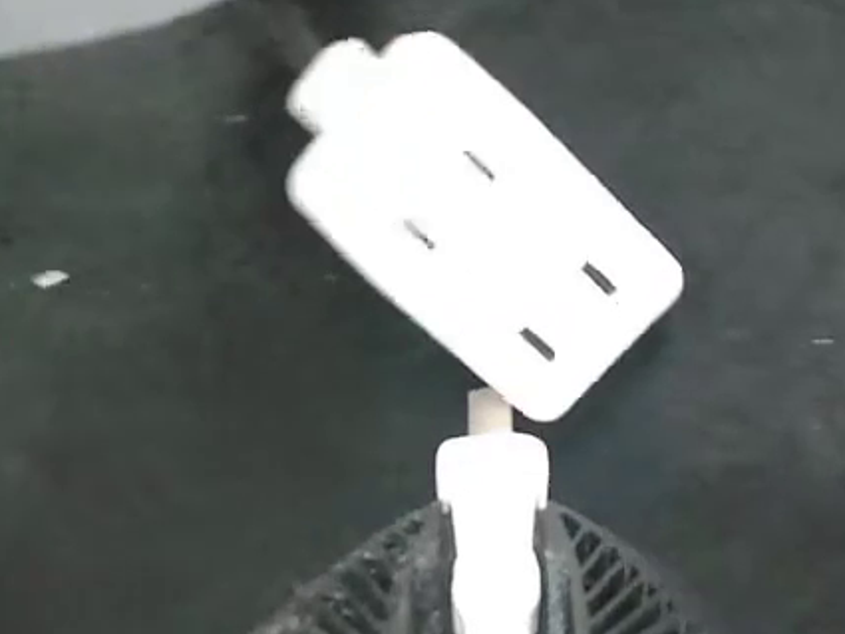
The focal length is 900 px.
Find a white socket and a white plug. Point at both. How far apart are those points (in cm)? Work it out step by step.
White socket: at (484, 221), depth ≈ 13.1 cm
White plug: at (492, 547), depth ≈ 12.3 cm
Gap across the image ≈ 4.6 cm
Depth gap = 13.1 - 12.3 = 0.8 cm
Distance = sqrt(gap across the image^2 + depth gap^2) = sqrt(4.6^2 + 0.8^2) = 4.7 cm
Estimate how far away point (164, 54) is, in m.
0.134
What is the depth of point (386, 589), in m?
0.109
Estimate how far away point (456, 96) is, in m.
0.128
